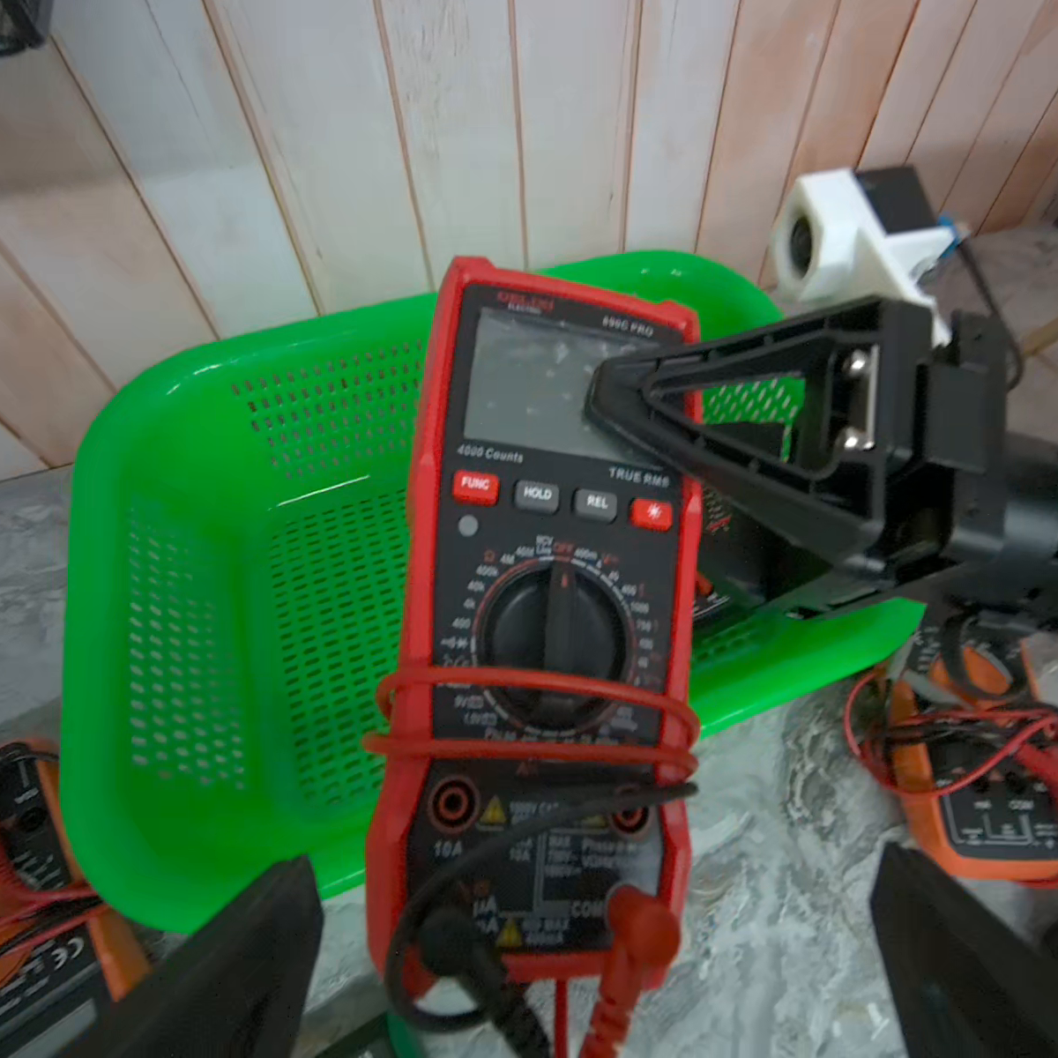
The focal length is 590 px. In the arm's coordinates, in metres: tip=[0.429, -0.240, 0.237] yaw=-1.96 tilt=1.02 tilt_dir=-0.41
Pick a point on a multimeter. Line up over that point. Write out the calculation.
Multimeter: at (555, 531)
Spot straight below the gripper: (588, 892)
Offset right in the picture: about -0.010 m
Offset up in the picture: about 0.074 m
Picture right, in the arm's axes = (cos(yaw), sin(yaw)) = (cos(-1.96), sin(-1.96)) = (-0.379, -0.925)
Picture up, in the arm's axes = (-sin(yaw), cos(yaw)) = (0.925, -0.379)
Move = offset right * picture right + offset up * picture up = -0.010 * (-0.379, -0.925) + 0.074 * (0.925, -0.379) = (0.072, -0.019) m
Target = tip + move = (0.429, -0.240) + (0.072, -0.019) = (0.501, -0.259) m
Length of the move = sqrt(0.072^2 + (-0.019)^2) = 0.074 m
Lined up already (within 0.02 m)? 0.074 >= 0.02, so no
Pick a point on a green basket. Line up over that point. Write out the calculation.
Green basket: at (243, 460)
Spot straight below the gripper: (588, 892)
Offset right in the picture: about -0.201 m
Offset up in the picture: about 0.215 m
Picture right, in the arm's axes = (cos(yaw), sin(yaw)) = (cos(-1.96), sin(-1.96)) = (-0.379, -0.925)
Picture up, in the arm's axes = (-sin(yaw), cos(yaw)) = (0.925, -0.379)
Move = offset right * picture right + offset up * picture up = -0.201 * (-0.379, -0.925) + 0.215 * (0.925, -0.379) = (0.275, 0.104) m
Target = tip + move = (0.429, -0.240) + (0.275, 0.104) = (0.704, -0.136) m
Length of the move = sqrt(0.275^2 + 0.104^2) = 0.294 m
Lined up already (within 0.02 m)? 0.294 >= 0.02, so no
